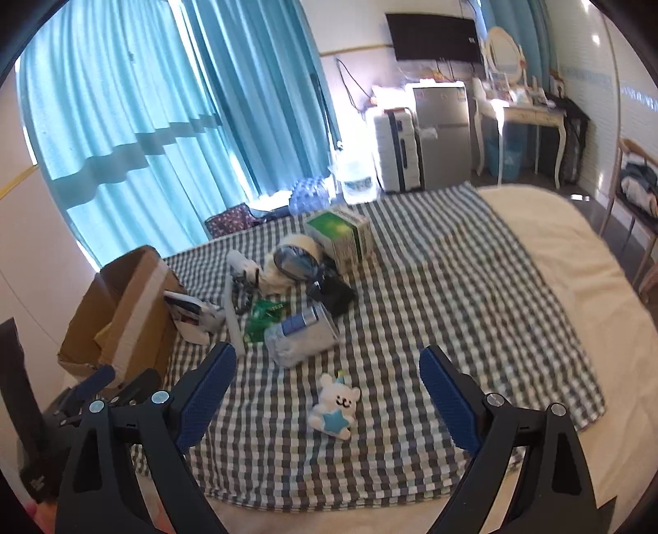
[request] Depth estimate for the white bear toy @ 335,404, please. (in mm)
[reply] 242 millimeters
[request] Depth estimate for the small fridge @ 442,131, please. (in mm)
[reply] 1333 millimeters
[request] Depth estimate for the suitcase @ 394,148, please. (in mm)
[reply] 1445 millimeters
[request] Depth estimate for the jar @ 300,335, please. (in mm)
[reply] 298 millimeters
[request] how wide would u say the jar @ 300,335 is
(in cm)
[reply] 5.7 centimeters
